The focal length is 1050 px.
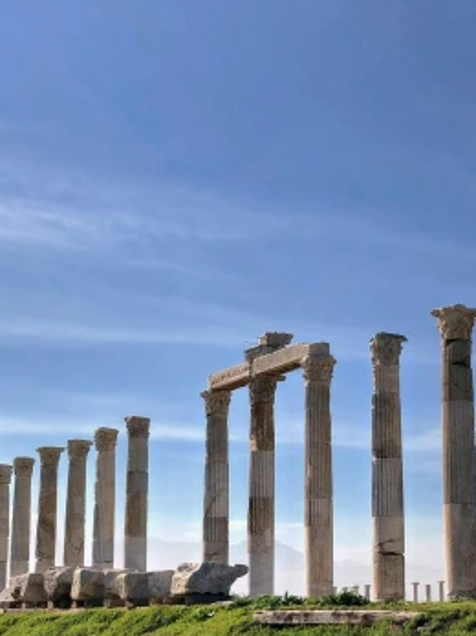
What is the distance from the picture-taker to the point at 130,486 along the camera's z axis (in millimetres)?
45444

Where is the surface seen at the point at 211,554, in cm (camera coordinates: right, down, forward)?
(-99, 873, 3798)

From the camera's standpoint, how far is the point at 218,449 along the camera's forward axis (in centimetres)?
3890

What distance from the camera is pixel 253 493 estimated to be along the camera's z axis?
3563 cm

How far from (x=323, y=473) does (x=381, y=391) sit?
404cm

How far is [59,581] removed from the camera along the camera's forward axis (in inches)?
1360

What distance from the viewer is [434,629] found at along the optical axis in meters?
17.8

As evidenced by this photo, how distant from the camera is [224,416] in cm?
3923

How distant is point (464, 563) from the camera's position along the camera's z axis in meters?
27.3

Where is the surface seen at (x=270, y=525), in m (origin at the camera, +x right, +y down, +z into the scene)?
(1.09, 7.09, 35.26)

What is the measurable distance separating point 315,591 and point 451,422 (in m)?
7.25

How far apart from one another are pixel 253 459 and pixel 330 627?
1631 centimetres

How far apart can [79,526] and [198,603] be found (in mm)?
24667

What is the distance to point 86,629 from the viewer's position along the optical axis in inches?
991

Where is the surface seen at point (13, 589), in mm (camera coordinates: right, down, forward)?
(-8140, 9838, 37409)

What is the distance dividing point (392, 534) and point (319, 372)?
241 inches

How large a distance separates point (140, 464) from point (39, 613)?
51.9 feet

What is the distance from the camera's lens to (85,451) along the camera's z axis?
168 ft
